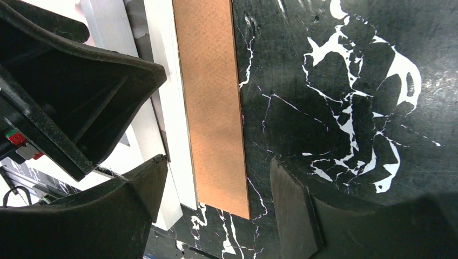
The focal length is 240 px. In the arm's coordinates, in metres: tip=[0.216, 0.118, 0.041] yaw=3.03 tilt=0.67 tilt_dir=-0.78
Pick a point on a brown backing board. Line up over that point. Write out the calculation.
Brown backing board: at (202, 15)
Where the gripper would land: (238, 140)
Gap right in the image: about -0.025 m
Gap up in the image: about 0.082 m
Image right, in the arm's axes = (cos(yaw), sin(yaw)) = (cos(3.03), sin(3.03)) = (-0.994, 0.111)
Image up, in the arm's axes = (-sin(yaw), cos(yaw)) = (-0.111, -0.994)
Move = gap right * image right + gap up * image up = -0.025 * (-0.994, 0.111) + 0.082 * (-0.111, -0.994) = (0.016, -0.084) m
Goal = tip + move = (0.216, 0.118) + (0.016, -0.084) = (0.232, 0.034) m
Length of the move = sqrt(0.016^2 + (-0.084)^2) = 0.086 m
Lined up to begin with (within 0.02 m)? 0.086 >= 0.02, so no
